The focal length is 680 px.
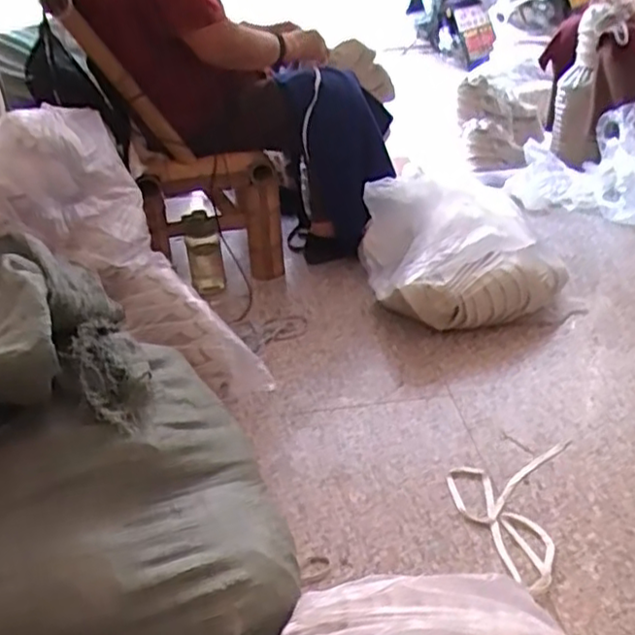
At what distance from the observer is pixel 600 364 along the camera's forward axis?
53.14 inches

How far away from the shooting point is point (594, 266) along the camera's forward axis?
1.726 metres

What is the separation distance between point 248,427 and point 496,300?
0.603 metres

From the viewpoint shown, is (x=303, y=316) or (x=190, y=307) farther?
(x=303, y=316)

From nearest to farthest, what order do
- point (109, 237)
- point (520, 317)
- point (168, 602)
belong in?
point (168, 602)
point (109, 237)
point (520, 317)

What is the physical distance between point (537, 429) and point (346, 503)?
0.374 m

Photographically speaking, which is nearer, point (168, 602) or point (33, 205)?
point (168, 602)

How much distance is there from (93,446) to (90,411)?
0.038m

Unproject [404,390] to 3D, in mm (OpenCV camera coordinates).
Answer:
(166, 140, 1294)

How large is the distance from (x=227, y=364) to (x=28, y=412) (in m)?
0.491

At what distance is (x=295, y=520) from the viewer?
3.346 ft

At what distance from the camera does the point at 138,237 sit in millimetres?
1143

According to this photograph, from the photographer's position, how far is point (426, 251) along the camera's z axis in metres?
1.460

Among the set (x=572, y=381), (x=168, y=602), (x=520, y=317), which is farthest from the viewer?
(x=520, y=317)

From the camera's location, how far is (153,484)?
743mm

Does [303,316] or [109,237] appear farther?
[303,316]

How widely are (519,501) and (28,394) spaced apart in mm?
734

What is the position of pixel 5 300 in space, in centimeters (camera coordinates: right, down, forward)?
(-31.0, -1.7, 67.3)

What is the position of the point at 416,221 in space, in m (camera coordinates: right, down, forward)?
(0.223, -0.216, 1.535)

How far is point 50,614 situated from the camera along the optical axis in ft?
2.135

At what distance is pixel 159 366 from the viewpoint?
868mm

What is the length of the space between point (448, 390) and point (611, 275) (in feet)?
2.158

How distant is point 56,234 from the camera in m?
0.979
